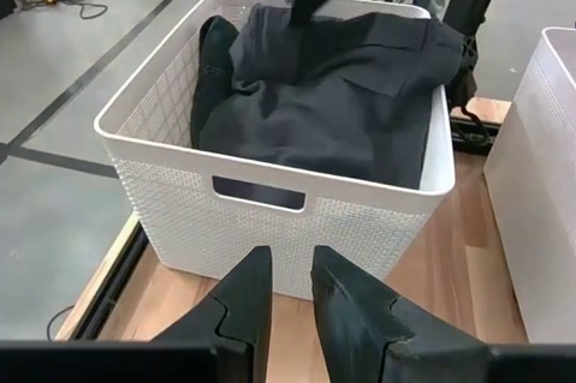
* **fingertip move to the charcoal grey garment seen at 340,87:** Right 3.4 inches, then up 0.8 inches, then forward 15.3 inches.
